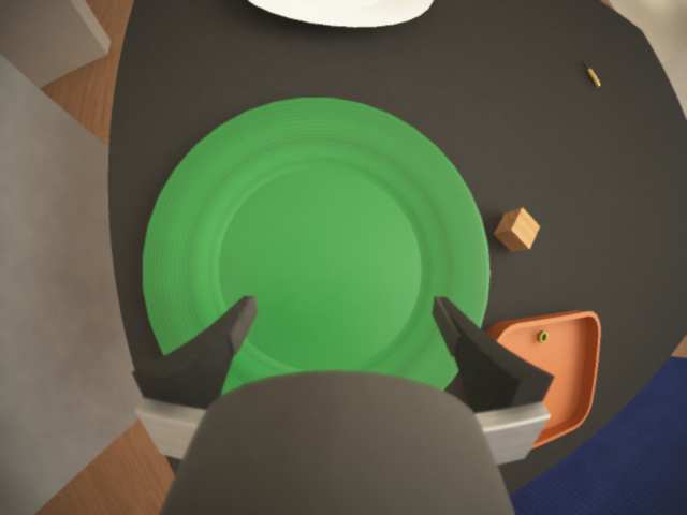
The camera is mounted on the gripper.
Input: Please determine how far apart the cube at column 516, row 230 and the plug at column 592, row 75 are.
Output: The distance of the cube at column 516, row 230 from the plug at column 592, row 75 is about 32.4 centimeters.
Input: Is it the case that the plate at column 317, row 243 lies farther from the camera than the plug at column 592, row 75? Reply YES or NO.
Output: NO
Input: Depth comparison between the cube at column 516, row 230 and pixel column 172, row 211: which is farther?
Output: Checking the cube at column 516, row 230 against pixel column 172, row 211, the farther from the camera turns out to be the cube at column 516, row 230.
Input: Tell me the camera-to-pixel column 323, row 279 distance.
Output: The distance between the lens and pixel column 323, row 279 is 19.6 centimeters.
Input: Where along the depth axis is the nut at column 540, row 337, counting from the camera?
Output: Seen from the camera, the nut at column 540, row 337 lies at a depth of 21.7 centimeters.
